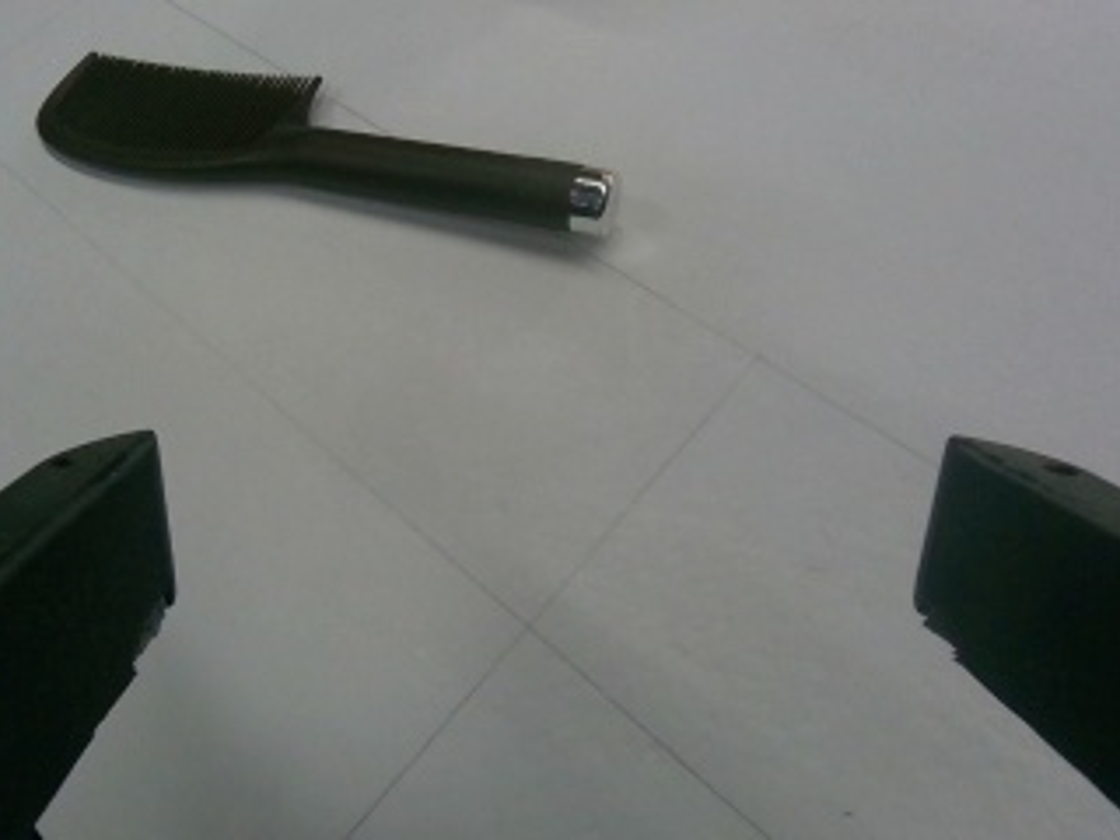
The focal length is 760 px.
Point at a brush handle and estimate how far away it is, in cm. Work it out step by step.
Location: (526, 190)
Endpoints: (440, 207), (450, 149)
Size in pixels = sqrt((450 - 440)^2 + (207 - 149)^2) = 59 px
Real size ≈ 1.7 cm
Depth = focal length * real size / size in pixels = 760 * 1.7 / 59 = 21.9 cm
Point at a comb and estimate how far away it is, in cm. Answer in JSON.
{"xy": [141, 117], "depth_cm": 26.5}
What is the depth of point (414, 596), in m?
0.19
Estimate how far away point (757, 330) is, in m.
0.20
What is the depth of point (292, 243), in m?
0.24
